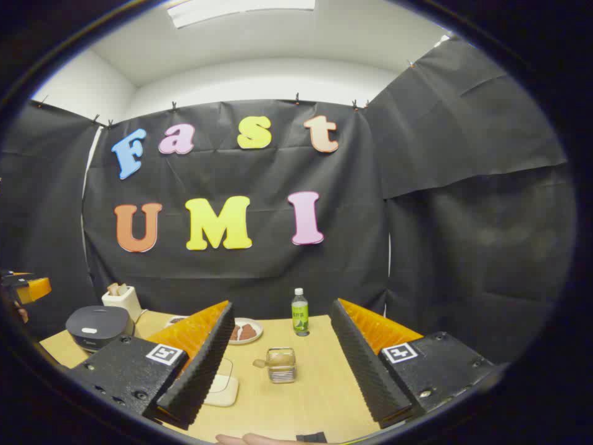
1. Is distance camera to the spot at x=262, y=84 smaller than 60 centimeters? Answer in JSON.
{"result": false}
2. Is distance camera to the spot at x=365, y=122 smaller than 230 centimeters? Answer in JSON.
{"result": true}
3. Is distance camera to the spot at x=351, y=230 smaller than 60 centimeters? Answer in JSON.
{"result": false}
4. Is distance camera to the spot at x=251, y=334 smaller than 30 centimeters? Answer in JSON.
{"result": false}
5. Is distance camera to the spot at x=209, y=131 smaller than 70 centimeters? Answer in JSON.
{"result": false}
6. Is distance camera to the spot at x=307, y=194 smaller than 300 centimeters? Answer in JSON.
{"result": true}
